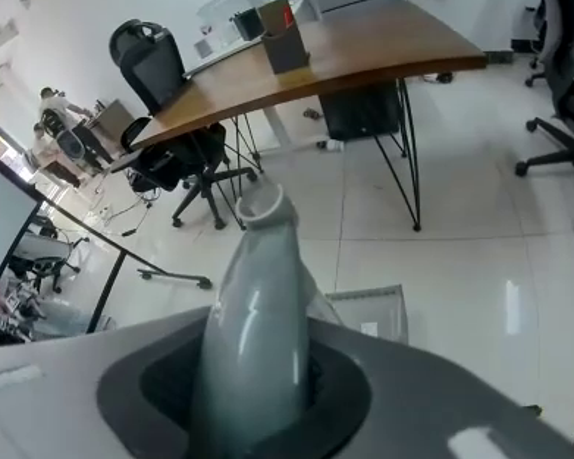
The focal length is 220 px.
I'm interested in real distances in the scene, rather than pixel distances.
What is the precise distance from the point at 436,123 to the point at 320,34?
3.353 feet

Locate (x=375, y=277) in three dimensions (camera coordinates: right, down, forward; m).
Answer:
(0.363, 0.203, 0.912)

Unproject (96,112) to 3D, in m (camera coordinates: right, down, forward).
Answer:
(-2.774, -1.668, 2.203)

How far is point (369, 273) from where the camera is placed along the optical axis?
3.051 ft

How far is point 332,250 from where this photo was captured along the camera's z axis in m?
1.029

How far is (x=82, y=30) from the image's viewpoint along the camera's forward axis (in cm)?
119.4

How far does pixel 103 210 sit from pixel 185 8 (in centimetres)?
229.0

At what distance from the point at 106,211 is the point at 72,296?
961 mm

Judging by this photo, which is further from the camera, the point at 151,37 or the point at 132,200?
the point at 132,200

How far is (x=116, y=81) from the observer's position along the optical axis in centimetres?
187.2

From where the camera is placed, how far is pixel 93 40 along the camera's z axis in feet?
4.388

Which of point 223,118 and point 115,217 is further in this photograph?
point 115,217

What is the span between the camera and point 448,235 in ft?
2.898

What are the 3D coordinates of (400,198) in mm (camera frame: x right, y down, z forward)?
(551, -136, 1040)

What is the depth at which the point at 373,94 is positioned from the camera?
107.1 centimetres

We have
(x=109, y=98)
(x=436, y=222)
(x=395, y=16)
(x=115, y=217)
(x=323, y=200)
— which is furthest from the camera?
(x=109, y=98)

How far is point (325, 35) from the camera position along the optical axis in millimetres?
528

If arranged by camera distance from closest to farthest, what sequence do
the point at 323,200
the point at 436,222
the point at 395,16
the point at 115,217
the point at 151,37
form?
the point at 395,16
the point at 151,37
the point at 436,222
the point at 323,200
the point at 115,217

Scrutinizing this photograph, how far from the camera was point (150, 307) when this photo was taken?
3.778ft

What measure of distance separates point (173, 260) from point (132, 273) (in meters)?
0.395

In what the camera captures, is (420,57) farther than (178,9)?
No

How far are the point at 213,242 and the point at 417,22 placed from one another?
4.327 feet

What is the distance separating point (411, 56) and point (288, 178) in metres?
1.036
